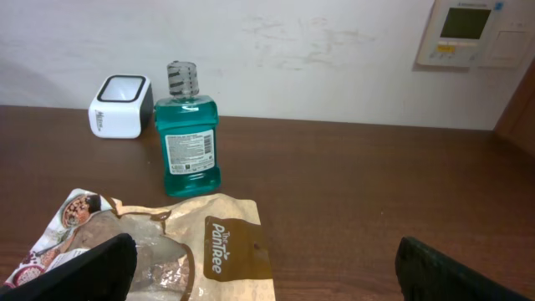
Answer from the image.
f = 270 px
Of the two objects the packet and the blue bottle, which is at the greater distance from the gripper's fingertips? The blue bottle
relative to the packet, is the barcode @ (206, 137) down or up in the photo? Up
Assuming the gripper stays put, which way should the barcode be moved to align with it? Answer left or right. Right
